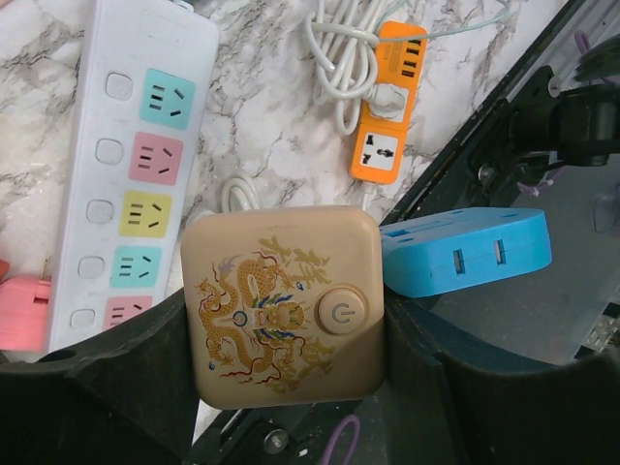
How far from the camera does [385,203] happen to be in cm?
45.3

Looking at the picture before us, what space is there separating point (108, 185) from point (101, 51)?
0.083 m

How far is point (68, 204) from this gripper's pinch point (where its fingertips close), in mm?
188

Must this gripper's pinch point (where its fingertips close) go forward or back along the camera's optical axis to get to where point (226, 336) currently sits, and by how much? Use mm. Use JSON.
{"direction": "back", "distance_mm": 45}

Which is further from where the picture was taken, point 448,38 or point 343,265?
point 448,38

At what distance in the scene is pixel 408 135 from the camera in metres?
0.452

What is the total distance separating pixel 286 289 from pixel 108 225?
21.3cm

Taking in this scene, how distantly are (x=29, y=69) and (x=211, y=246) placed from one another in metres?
0.286

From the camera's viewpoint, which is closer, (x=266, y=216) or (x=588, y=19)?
(x=266, y=216)

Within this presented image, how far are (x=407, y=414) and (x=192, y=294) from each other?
0.064 m

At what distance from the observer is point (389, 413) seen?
11.4 centimetres

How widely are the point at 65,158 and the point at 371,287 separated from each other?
29.8 cm

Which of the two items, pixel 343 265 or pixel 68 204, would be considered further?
pixel 68 204

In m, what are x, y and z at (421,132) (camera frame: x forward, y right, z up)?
(0.460, 0.133, 0.128)

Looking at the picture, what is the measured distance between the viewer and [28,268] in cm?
30.1

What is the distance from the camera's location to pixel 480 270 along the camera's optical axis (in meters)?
0.111

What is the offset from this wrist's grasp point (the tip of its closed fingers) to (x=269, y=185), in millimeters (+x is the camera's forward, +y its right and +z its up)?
(234, -37, 71)

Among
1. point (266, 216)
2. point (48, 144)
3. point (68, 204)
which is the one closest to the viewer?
point (266, 216)

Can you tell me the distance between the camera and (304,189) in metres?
0.401

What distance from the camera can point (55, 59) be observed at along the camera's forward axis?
0.286 metres

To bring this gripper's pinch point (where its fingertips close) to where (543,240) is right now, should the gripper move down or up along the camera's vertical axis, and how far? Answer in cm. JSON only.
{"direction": "up", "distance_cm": 1.8}

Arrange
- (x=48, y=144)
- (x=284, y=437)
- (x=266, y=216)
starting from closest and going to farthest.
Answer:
1. (x=266, y=216)
2. (x=48, y=144)
3. (x=284, y=437)

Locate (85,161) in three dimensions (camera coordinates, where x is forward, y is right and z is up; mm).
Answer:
(243, -147, 49)

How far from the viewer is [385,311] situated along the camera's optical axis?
11.1 cm

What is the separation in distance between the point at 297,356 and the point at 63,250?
0.223 meters

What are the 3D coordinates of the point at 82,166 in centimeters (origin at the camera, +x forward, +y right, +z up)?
(24.3, -14.9, 4.6)

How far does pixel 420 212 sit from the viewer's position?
48.3cm
